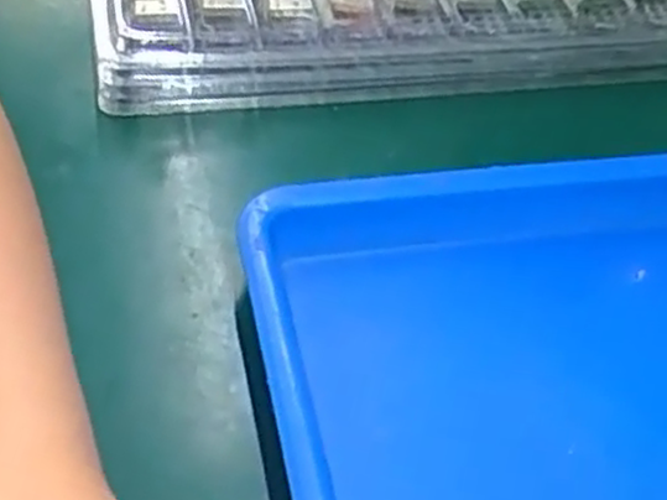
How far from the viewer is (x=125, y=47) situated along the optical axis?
360 millimetres

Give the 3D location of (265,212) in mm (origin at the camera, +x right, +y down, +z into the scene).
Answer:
(-23, -13, 310)

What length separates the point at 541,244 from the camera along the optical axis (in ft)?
1.14

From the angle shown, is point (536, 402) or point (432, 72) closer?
point (536, 402)

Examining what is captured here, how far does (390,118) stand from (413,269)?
9.1 centimetres

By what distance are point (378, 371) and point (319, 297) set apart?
0.107 feet

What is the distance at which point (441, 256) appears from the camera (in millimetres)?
339

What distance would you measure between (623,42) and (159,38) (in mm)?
201

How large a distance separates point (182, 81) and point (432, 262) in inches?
5.01

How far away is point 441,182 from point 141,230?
5.04 inches

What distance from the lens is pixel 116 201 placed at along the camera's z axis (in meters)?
0.37

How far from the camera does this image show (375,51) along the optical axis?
38.8 centimetres

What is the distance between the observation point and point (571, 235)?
13.84 inches

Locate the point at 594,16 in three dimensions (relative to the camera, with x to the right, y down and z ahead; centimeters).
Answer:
(11.6, -10.4, 41.7)

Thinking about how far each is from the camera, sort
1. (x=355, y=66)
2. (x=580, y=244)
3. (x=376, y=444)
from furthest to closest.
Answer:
(x=355, y=66) → (x=580, y=244) → (x=376, y=444)

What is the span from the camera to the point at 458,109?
403 millimetres

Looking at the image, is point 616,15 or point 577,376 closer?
point 577,376

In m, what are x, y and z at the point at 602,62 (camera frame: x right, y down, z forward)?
(0.117, -0.082, 0.411)

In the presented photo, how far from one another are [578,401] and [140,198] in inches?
7.27

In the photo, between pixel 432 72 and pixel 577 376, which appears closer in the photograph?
pixel 577 376

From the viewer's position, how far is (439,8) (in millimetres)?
403

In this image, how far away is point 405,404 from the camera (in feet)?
1.01

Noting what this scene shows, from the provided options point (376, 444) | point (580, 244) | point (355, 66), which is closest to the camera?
point (376, 444)
